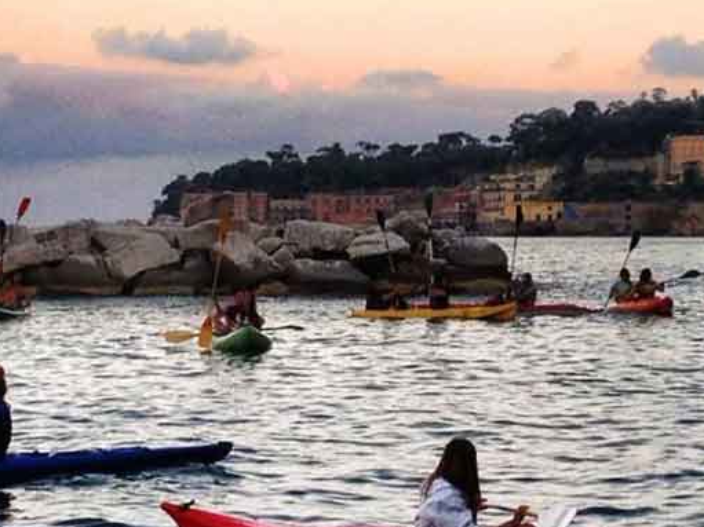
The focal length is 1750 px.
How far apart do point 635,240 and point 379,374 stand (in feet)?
65.9

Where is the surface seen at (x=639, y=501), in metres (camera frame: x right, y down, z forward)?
(2.83, 2.35, 17.12)

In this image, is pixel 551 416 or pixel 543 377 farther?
pixel 543 377

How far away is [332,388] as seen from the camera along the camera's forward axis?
97.6ft

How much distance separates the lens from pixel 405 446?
857 inches

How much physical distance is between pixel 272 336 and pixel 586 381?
13402 mm

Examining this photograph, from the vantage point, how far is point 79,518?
16022 mm

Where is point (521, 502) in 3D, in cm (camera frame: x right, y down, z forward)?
(168, 238, 1731)

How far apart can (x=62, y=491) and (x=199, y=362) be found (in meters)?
17.6

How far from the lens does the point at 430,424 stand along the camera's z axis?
2422cm

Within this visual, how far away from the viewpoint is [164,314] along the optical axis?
51.6 m

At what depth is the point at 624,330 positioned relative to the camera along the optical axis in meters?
44.5

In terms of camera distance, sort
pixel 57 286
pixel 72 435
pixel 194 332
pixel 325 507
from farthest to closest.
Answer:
pixel 57 286
pixel 194 332
pixel 72 435
pixel 325 507

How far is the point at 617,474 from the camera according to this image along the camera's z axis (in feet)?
62.5

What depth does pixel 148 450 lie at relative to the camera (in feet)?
61.7

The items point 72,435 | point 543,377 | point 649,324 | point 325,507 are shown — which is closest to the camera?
point 325,507

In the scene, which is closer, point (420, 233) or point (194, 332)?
point (194, 332)

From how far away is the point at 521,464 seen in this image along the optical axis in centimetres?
1997

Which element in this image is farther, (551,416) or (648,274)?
(648,274)

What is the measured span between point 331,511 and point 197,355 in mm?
20108

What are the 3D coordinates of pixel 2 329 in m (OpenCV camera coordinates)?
(-9.10, 1.72, 46.35)

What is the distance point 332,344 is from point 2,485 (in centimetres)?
2255

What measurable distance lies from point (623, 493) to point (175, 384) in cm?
1427
